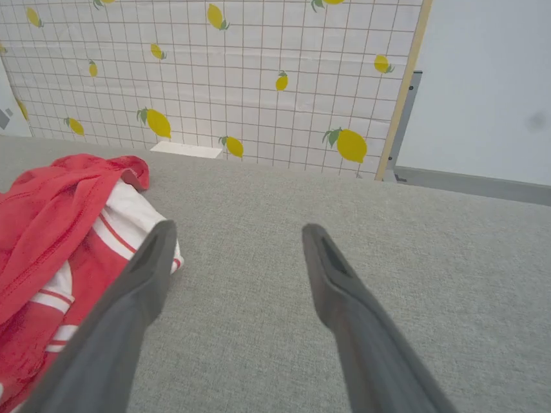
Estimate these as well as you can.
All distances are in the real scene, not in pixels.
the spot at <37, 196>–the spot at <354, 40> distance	74 centimeters
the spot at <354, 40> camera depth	75 centimeters
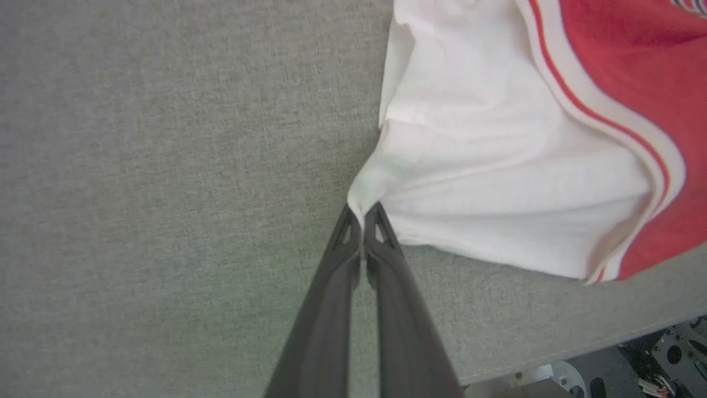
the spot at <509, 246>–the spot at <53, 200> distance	20 centimeters
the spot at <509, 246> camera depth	12 centimeters
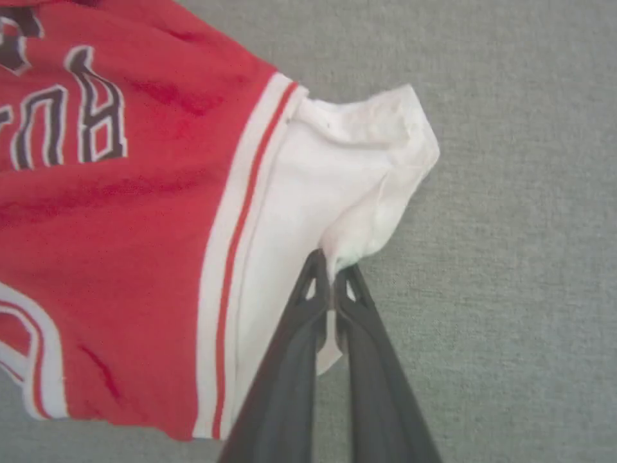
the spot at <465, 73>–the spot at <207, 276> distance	15 centimeters
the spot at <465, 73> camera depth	15 centimeters
